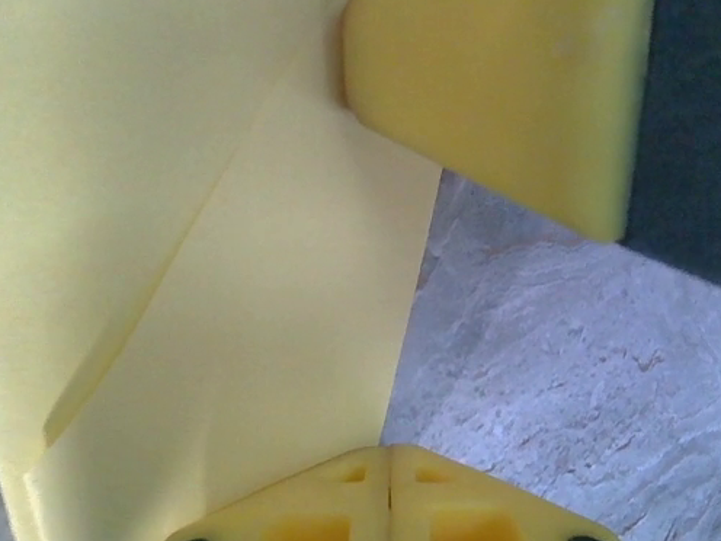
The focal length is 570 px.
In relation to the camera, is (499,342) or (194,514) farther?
(499,342)

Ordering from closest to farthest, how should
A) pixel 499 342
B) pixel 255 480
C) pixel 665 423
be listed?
1. pixel 255 480
2. pixel 499 342
3. pixel 665 423

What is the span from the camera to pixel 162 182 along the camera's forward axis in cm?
6.6

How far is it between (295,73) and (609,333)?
0.096 metres

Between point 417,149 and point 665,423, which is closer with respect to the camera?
point 417,149

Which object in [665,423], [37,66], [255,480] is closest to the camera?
[37,66]

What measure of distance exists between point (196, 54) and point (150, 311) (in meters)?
0.030

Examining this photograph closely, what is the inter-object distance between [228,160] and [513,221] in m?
0.056

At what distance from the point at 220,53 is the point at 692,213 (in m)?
0.053

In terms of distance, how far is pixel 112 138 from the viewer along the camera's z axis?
62 mm

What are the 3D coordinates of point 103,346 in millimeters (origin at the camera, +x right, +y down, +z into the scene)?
(-29, 9, 66)

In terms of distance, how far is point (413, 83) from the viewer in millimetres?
64

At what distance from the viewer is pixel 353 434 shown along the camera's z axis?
90mm

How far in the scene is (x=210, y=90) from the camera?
2.64 inches

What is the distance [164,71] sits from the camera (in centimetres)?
6.4

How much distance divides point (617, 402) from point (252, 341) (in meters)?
0.101

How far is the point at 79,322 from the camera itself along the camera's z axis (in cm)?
6.4

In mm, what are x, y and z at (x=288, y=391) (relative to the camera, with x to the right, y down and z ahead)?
(-10, 17, 81)

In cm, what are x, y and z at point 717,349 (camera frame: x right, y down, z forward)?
(10.7, 2.4, 16.8)

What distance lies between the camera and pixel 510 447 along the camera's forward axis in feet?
0.378

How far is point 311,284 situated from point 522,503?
0.039 metres

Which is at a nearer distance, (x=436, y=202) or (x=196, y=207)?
(x=196, y=207)

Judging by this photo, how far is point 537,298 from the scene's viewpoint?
0.367ft
